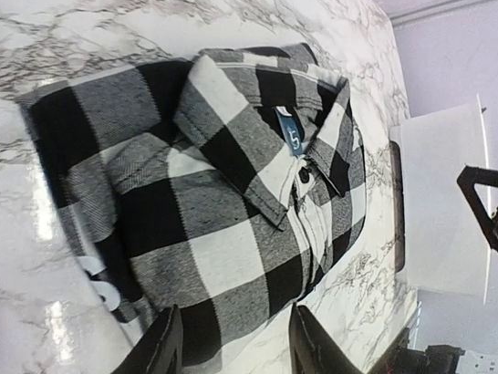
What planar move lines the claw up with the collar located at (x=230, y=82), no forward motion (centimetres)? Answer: 0.3 centimeters to the left, then 5.6 centimeters up.
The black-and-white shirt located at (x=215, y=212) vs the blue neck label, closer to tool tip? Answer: The black-and-white shirt.
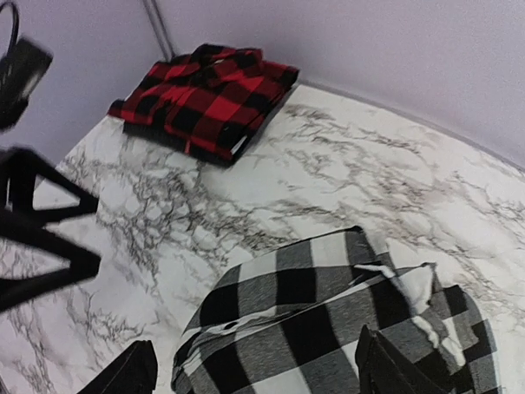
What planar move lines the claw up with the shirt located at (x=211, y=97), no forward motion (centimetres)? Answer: 5.1 centimeters to the left, then 4.8 centimeters up.
